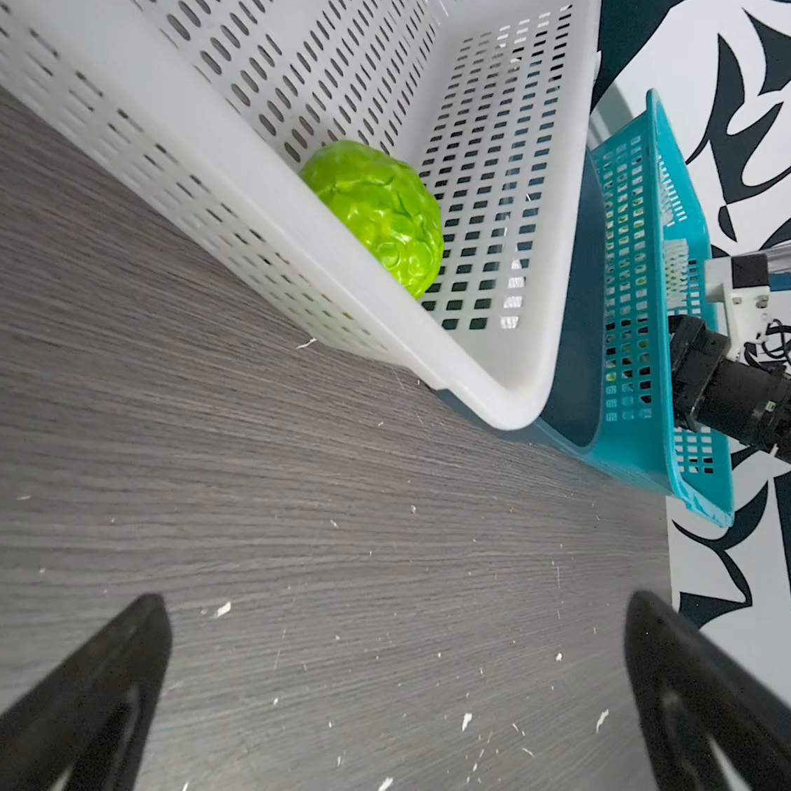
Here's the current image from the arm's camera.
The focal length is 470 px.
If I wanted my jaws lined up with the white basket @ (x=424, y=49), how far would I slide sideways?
Right 2.7 centimeters
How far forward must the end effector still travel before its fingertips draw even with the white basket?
32.4 centimeters
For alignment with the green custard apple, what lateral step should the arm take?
Left 0.3 centimeters
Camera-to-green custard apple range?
18.1 centimeters
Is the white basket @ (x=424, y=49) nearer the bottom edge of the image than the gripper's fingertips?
No
